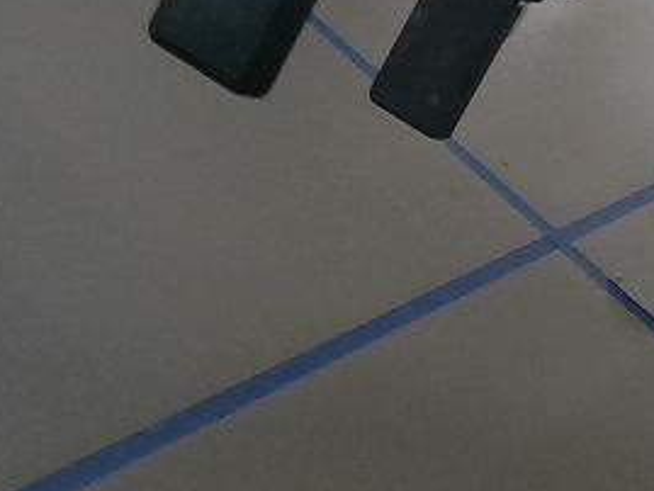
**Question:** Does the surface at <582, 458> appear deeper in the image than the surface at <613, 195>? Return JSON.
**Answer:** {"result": false}

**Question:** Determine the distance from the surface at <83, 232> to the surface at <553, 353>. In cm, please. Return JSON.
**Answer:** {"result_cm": 21.9}

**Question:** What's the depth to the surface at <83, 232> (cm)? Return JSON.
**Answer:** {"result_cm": 48.1}

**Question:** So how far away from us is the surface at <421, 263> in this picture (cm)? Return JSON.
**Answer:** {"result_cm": 54.4}

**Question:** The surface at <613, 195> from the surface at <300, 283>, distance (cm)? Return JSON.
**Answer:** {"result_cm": 23.8}

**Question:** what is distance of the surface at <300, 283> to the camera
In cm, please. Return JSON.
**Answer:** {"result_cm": 50.3}

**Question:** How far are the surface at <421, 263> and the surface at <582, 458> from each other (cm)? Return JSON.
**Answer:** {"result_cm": 12.4}

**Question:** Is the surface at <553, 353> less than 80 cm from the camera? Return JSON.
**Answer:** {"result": true}

